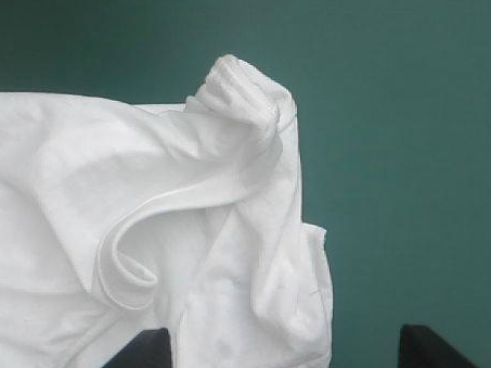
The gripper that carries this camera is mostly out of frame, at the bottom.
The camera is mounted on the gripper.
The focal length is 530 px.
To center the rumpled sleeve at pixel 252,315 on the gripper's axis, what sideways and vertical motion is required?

In the end effector's frame, pointing the fingers straight at the rumpled sleeve at pixel 252,315 calls for a shift of 1.5 cm left and 9.3 cm down.

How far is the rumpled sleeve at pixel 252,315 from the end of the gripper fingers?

The fingertips are 20.4 cm from the rumpled sleeve at pixel 252,315.

